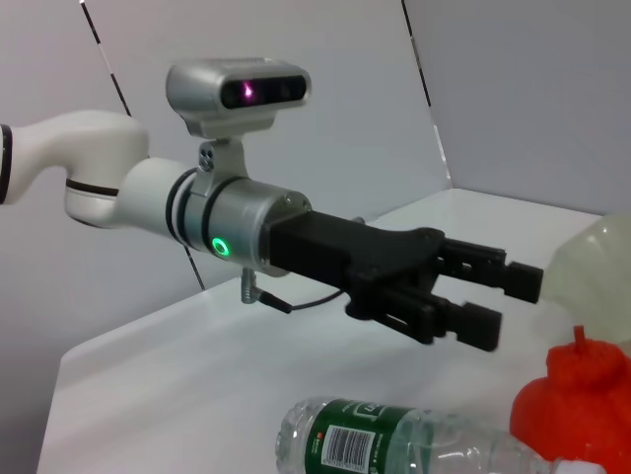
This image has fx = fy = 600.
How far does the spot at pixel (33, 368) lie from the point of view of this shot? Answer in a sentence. The camera is separated from the spot at pixel (33, 368) by 78.1 cm.
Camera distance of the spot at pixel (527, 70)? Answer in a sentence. The distance between the lens and the spot at pixel (527, 70) is 64.9 cm.
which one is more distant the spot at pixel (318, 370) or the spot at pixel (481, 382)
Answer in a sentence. Of the spot at pixel (318, 370) and the spot at pixel (481, 382), the one farther from the camera is the spot at pixel (318, 370).
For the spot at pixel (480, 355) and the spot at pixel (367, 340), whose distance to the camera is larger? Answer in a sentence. In this photo, of the spot at pixel (480, 355) and the spot at pixel (367, 340), the more distant one is the spot at pixel (367, 340).
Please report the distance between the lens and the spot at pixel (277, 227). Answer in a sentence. In this image, the depth of the spot at pixel (277, 227) is roughly 33.8 cm.
